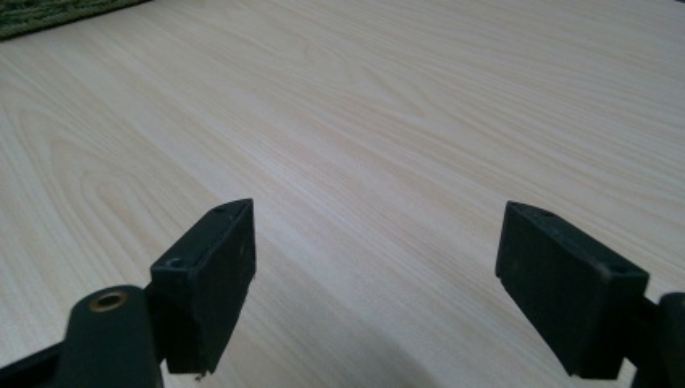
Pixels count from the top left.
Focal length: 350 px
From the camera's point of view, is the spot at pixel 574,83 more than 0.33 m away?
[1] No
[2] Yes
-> [1]
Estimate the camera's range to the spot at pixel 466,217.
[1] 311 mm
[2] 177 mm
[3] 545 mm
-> [2]
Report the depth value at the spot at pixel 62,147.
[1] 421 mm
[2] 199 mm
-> [2]
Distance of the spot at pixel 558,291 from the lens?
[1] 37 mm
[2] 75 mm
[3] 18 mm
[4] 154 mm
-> [2]
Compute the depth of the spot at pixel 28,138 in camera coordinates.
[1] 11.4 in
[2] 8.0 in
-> [2]
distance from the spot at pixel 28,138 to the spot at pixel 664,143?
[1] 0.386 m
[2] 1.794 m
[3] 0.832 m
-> [1]
